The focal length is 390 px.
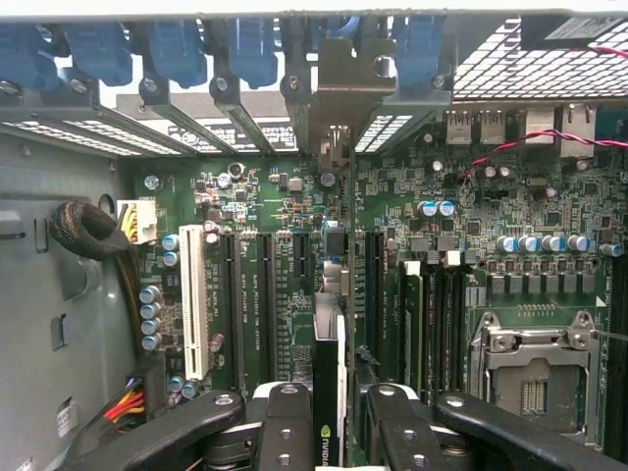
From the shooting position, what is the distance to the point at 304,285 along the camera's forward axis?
0.734 ft

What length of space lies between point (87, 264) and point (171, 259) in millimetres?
44

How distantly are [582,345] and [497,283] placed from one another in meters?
0.062

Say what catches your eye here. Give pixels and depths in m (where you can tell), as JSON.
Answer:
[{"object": "gpu", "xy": [326, 353]}, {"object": "motherboard", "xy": [245, 196], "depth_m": 0.220}]

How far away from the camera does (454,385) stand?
0.739 feet

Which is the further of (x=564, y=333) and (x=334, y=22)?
(x=564, y=333)

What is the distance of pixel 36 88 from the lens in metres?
0.106

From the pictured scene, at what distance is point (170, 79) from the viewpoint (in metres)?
0.102

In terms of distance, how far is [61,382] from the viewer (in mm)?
167

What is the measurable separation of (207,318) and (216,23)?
16.5cm

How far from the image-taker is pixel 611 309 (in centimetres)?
22.4

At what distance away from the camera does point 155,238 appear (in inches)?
8.55

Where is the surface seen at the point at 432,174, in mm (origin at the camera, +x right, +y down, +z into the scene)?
(67, -37, 218)

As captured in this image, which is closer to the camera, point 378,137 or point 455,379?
point 378,137

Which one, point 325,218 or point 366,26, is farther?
point 325,218

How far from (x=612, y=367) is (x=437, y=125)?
0.178 metres

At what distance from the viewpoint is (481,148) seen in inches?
8.34

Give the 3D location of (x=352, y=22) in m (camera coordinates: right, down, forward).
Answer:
(0.010, -0.054, 0.096)
